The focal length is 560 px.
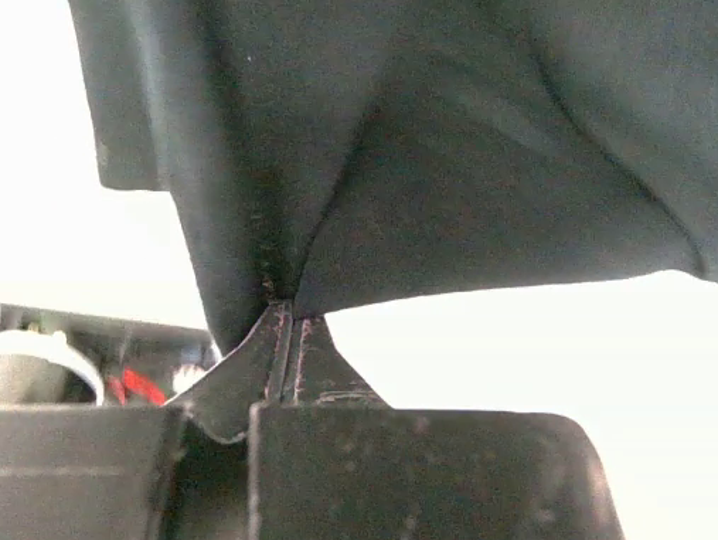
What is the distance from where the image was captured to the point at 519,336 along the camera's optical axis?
0.859 feet

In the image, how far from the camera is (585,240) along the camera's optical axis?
0.199m

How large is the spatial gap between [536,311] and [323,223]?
4.41 inches

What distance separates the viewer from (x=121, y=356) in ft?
0.935

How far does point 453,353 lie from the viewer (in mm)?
271

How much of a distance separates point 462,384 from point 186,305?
142mm

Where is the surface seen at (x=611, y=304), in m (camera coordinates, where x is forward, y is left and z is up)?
(0.246, -0.108, -0.014)

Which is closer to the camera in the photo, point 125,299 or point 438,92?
point 438,92

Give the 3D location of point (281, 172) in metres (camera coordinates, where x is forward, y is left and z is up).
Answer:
(0.184, 0.026, 0.033)

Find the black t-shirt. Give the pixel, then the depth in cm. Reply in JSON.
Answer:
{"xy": [442, 91], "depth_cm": 18.0}

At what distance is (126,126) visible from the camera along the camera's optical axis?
18.8cm

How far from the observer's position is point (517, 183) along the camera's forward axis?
19.0 centimetres

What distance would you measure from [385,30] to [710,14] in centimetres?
9.1

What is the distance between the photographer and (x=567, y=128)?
0.186 m

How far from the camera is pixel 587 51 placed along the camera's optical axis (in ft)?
0.550

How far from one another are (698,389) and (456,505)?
0.297 meters

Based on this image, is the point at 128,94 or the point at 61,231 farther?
the point at 61,231

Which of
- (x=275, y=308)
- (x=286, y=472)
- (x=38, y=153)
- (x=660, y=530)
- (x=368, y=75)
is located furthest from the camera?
(x=660, y=530)
